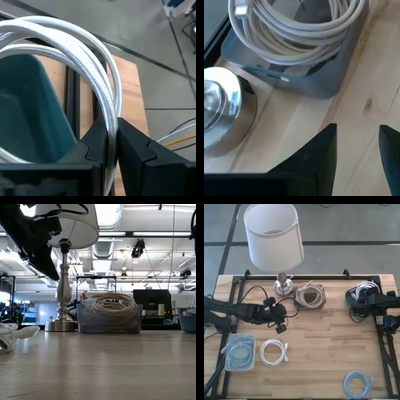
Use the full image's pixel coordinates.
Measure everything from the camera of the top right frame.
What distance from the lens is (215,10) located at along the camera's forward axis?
1.972 m

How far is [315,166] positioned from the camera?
0.063 meters

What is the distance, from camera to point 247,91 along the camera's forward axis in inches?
12.08

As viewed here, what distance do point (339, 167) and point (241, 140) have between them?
0.147 m

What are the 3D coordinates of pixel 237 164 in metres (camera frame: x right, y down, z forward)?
(-0.087, 0.092, 0.292)

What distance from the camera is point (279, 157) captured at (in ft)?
0.888

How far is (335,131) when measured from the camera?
0.096m

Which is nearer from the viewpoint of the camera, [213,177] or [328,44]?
[213,177]

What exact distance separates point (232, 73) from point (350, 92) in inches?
6.83

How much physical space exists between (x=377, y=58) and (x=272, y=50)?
0.472 feet

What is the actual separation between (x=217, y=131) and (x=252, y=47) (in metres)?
0.120

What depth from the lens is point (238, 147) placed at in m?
0.302

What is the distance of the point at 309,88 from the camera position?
0.805ft

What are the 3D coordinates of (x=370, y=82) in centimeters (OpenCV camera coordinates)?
(9.3, -2.1, 25.9)

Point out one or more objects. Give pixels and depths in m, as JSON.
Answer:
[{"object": "beige coil", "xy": [295, 14], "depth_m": 0.357}]

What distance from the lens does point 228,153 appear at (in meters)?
0.305

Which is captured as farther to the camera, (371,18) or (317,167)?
(371,18)

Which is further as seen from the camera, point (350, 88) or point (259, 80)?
point (259, 80)
